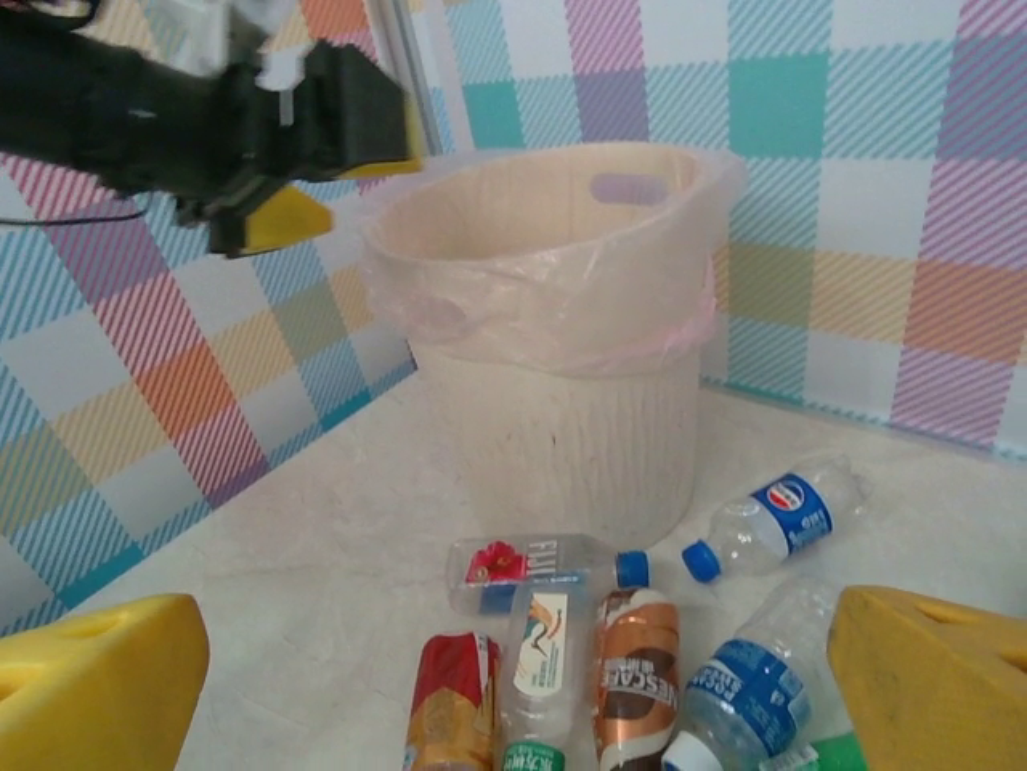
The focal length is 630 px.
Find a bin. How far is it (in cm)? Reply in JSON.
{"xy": [554, 402], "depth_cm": 43.9}
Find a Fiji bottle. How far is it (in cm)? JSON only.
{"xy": [546, 562], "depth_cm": 49.4}
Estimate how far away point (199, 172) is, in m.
0.288
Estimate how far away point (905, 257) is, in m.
0.560
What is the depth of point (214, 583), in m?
0.620
